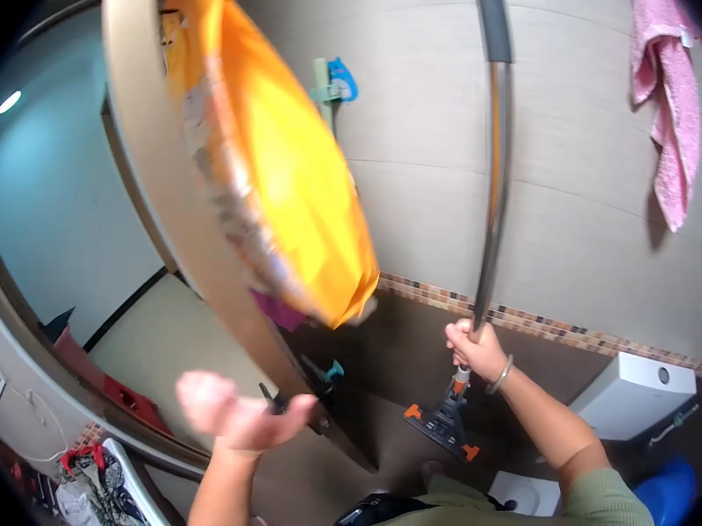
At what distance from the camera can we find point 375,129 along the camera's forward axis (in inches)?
19.28

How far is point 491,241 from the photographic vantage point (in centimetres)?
25.5

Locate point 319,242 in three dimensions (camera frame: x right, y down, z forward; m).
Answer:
(-0.026, -0.017, 0.221)

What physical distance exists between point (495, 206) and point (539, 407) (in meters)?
0.28

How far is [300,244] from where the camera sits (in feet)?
0.69

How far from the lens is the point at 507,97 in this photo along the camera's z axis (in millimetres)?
165

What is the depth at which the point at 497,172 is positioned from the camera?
207 mm

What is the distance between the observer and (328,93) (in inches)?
16.94

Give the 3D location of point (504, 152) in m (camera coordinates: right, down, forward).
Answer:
(0.134, -0.098, 0.194)

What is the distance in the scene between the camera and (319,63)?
1.311 ft

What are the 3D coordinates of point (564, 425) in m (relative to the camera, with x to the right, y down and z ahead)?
(0.296, 0.230, 0.235)

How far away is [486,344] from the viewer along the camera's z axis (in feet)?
1.12

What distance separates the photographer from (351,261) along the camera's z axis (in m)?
0.25
